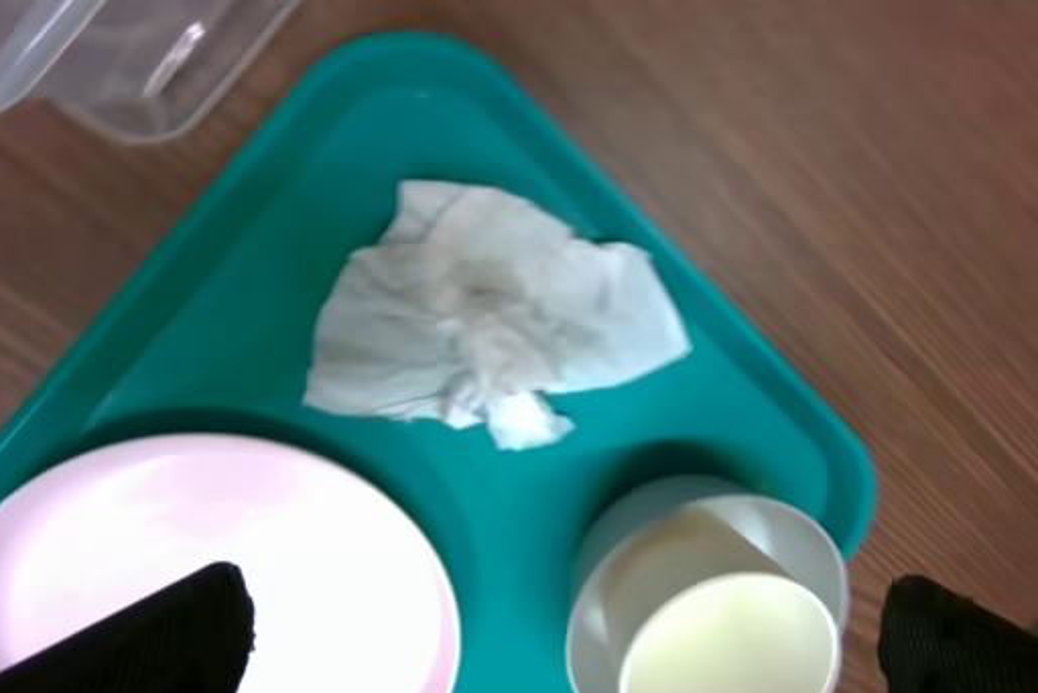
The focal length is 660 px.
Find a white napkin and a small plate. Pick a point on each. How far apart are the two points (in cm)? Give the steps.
White napkin: at (488, 313), depth ≈ 25.2 cm
Small plate: at (157, 507), depth ≈ 24.7 cm
Offset across the image ≈ 14.5 cm
Depth offset = 25.2 - 24.7 = 0.5 cm
Distance = √(offset across the image² + depth offset²) = √(14.5² + 0.5²) = 14.5 cm
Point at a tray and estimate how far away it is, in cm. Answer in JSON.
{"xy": [401, 110], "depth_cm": 23.7}
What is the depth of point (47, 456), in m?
0.24
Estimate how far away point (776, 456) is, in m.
0.31
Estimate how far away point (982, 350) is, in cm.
31.8
